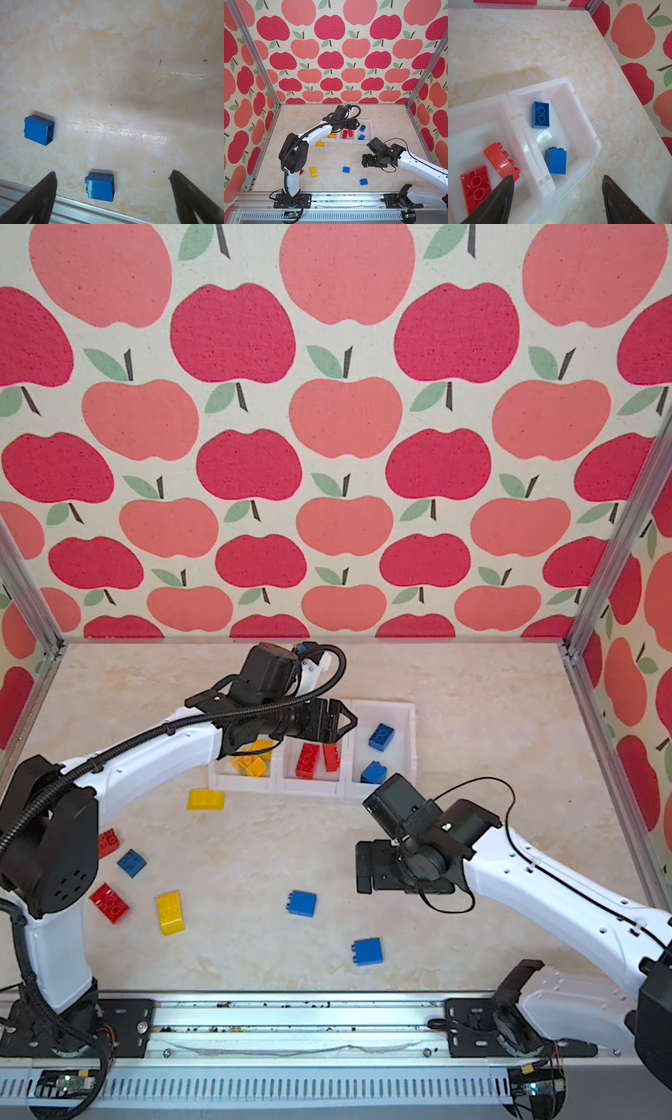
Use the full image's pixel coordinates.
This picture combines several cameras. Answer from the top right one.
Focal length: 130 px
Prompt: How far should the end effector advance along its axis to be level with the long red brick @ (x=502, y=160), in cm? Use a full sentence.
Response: The long red brick @ (x=502, y=160) lies ahead of the gripper tips, along the gripper axis, by 7.7cm.

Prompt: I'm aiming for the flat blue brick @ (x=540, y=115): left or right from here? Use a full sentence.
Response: To grasp the flat blue brick @ (x=540, y=115), the jaws have to slide left.

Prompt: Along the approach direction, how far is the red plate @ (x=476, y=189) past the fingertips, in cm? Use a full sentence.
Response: In the pointing direction, the distance still to close between the jaws and the red plate @ (x=476, y=189) is 4.9cm.

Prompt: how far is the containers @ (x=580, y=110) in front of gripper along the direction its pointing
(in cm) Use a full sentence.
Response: Moving straight along its axis, the tool tip reaches the level of the containers @ (x=580, y=110) after 14.6cm.

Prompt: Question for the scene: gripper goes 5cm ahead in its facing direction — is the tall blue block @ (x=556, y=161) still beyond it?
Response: Yes

